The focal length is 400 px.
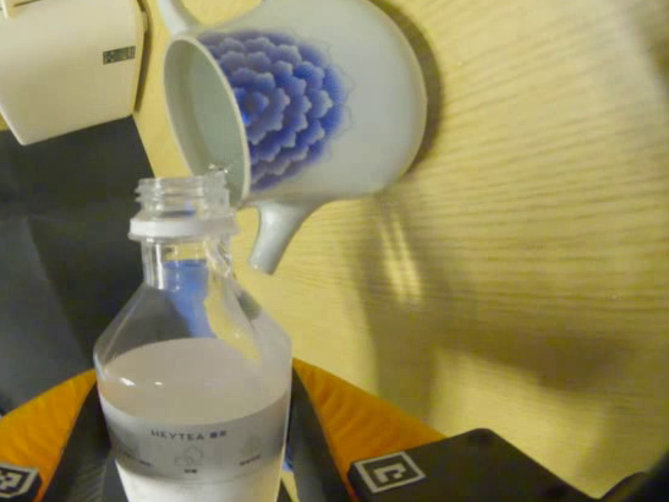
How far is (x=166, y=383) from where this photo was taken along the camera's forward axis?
0.091 m

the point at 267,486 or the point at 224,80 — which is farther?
the point at 267,486

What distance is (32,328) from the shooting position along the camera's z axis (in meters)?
0.417

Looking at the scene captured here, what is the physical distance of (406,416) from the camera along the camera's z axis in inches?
4.29

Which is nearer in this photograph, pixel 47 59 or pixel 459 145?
pixel 459 145

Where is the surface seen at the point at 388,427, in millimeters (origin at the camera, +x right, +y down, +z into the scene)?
(20, 57, 103)

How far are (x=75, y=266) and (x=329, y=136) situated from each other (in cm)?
50.5

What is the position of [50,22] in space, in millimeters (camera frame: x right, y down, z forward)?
(-230, -228, 216)

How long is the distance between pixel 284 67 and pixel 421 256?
109mm

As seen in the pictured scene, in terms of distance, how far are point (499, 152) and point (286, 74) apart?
74mm

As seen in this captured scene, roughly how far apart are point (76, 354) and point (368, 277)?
472 mm

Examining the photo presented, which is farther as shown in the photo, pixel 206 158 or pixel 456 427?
pixel 456 427

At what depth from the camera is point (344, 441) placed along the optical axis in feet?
0.318

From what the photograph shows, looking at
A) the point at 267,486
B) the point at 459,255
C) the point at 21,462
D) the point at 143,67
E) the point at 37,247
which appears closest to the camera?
the point at 21,462

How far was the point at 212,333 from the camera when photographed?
0.330 feet

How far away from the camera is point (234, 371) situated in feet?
0.322

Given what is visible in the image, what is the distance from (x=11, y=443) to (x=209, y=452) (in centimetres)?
5.4

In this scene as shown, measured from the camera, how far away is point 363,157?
0.385 ft

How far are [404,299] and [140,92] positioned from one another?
1.401 feet

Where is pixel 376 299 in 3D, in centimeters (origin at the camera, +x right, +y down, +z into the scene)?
(2.4, 2.9, 21.1)

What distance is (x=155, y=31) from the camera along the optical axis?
0.280 metres

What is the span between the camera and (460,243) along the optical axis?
0.489 feet

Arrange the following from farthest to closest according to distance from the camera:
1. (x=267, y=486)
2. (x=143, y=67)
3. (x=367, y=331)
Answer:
(x=143, y=67), (x=367, y=331), (x=267, y=486)
